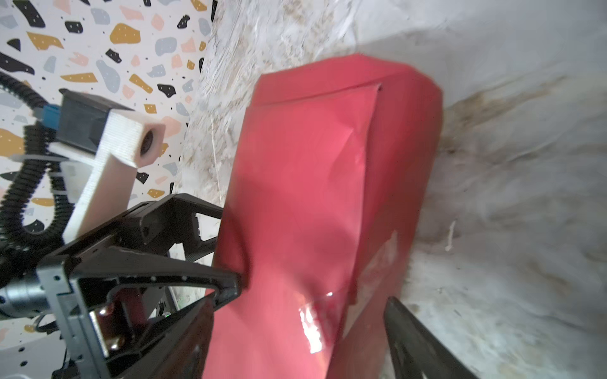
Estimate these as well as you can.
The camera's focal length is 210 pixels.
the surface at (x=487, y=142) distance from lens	5 inches
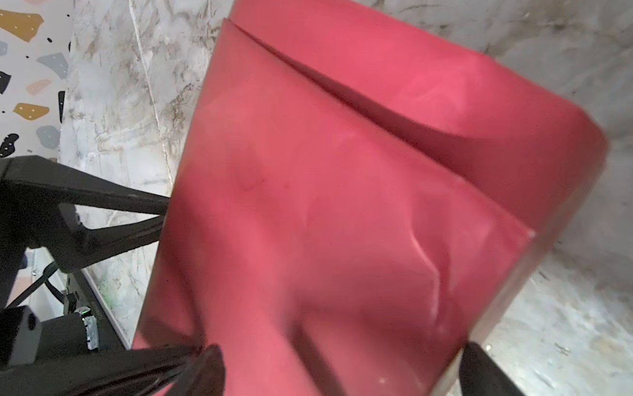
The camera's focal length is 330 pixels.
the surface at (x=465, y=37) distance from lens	5 inches
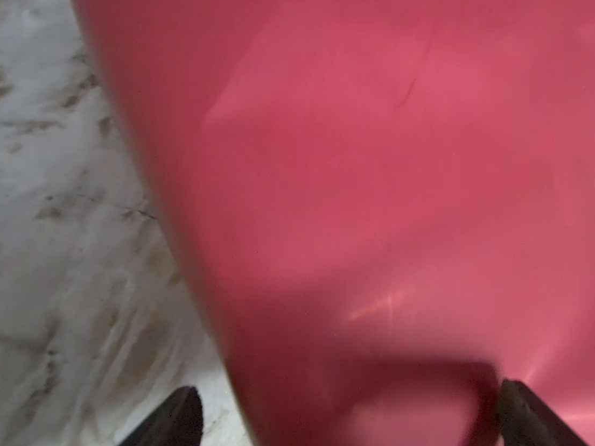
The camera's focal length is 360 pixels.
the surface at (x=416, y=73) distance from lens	3 inches
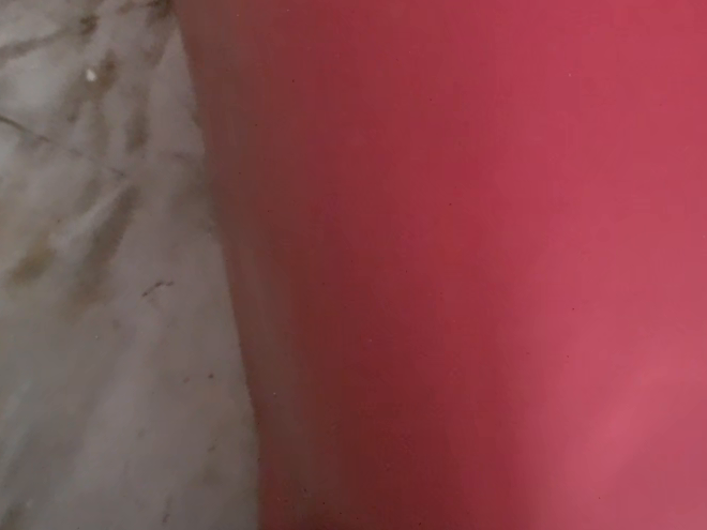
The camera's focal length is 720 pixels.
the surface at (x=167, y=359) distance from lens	4 inches
